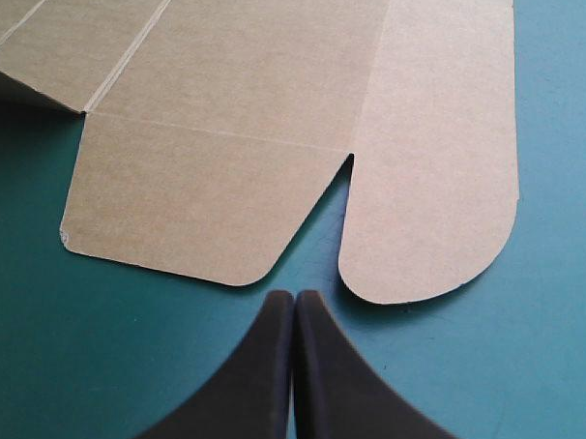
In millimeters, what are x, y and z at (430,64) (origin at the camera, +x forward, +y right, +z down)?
(353, 102, -115)

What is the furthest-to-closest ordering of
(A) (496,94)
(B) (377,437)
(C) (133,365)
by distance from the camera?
1. (A) (496,94)
2. (C) (133,365)
3. (B) (377,437)

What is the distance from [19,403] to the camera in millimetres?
221

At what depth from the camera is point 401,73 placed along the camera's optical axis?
34.6 cm

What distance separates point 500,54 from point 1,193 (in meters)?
0.355

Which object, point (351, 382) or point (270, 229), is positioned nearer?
point (351, 382)

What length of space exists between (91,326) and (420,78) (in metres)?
0.267

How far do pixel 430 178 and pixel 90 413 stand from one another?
22.1 centimetres

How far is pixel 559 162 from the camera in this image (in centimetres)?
30.4

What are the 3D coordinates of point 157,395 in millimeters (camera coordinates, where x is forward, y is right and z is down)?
(224, -62, 81)

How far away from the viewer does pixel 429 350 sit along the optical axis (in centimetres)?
23.7

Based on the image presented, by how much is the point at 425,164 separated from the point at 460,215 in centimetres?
4.0

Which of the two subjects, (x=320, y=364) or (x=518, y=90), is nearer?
(x=320, y=364)

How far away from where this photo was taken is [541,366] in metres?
0.235

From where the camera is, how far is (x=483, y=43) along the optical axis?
36.7 cm

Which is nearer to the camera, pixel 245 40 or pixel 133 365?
pixel 133 365

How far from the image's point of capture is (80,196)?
0.282m

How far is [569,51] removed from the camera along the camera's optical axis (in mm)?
364

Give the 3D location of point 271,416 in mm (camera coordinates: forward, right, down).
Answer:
(69, -3, 28)

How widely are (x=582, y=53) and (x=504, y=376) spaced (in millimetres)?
268

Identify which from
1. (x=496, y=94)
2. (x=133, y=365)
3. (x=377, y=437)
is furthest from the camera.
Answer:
(x=496, y=94)

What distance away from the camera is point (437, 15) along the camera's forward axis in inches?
15.17

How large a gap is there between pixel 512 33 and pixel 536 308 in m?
0.233
